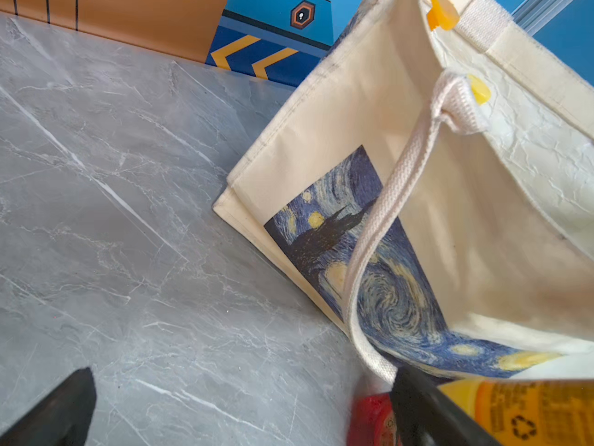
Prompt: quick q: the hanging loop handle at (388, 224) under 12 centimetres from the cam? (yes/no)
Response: No

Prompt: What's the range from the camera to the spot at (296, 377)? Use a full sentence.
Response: The scene depth at the spot at (296, 377) is 33.2 centimetres.

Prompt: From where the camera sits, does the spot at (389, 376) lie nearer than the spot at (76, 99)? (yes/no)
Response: Yes

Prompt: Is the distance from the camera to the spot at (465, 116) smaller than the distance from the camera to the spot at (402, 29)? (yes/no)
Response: Yes

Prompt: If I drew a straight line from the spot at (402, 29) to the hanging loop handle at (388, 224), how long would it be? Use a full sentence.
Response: The actual distance between the spot at (402, 29) and the hanging loop handle at (388, 224) is close to 10.9 centimetres.

